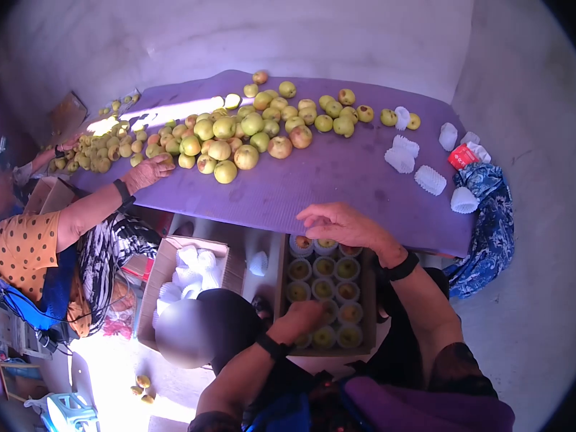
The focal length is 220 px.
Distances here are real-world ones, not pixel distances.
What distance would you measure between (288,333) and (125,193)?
21.69 inches

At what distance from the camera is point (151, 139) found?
69.3 cm

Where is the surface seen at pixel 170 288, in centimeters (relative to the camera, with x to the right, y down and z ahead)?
(-43.2, 27.2, 70.7)

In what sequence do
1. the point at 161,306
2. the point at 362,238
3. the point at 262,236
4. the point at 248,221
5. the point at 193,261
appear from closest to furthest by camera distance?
the point at 362,238 < the point at 248,221 < the point at 161,306 < the point at 193,261 < the point at 262,236

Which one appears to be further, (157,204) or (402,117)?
(402,117)

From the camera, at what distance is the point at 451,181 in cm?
53.3

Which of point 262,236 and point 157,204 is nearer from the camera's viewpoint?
point 157,204

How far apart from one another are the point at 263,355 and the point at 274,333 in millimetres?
48

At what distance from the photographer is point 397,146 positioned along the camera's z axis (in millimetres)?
562

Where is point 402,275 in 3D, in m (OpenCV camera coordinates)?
(0.184, 0.094, 0.312)

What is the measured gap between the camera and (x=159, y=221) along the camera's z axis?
0.941 m

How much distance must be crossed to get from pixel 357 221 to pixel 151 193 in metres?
0.607

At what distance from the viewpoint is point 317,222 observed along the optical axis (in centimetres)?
41.3

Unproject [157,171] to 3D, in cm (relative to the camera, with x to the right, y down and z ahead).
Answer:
(-37.8, -13.0, 55.6)

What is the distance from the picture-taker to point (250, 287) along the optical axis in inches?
34.11

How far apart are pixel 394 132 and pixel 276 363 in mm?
756

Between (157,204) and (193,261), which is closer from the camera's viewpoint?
(157,204)

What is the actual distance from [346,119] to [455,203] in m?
0.403

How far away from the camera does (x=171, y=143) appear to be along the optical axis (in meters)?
0.649

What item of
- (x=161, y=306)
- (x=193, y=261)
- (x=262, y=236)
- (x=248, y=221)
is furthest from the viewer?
(x=262, y=236)

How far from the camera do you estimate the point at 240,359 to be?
12.69 inches

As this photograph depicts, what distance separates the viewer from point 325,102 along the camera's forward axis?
696mm

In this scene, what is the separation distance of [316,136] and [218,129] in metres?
0.301
